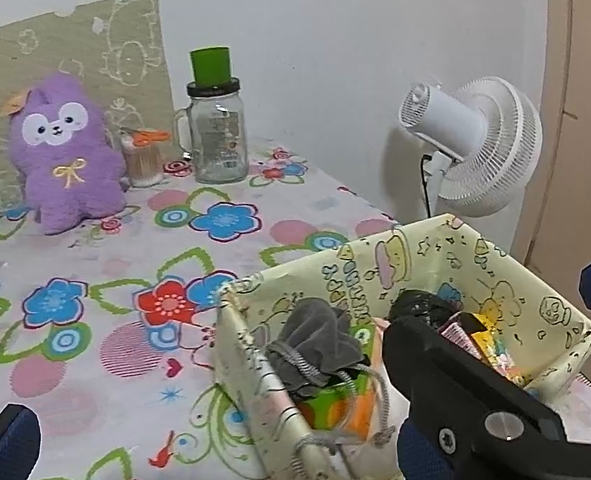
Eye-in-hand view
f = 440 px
Input: Compare the depth of the surface at 519,144 and the surface at 147,220. Which is farther?
Output: surface at 519,144
Input: Compare the depth of the surface at 178,301 and the surface at 500,161. Which is farther?
Output: surface at 500,161
Input: Compare the depth of the surface at 299,335 and the surface at 473,316. Which is farther?
Output: surface at 473,316
Input: From this vantage point, how far off is the surface at 263,403? (Unit: m) Just the number.
Output: 0.199
Input: What's the distance between the surface at 519,144 and the surface at 500,161? (Unit: m) Just the number.
Output: 0.049
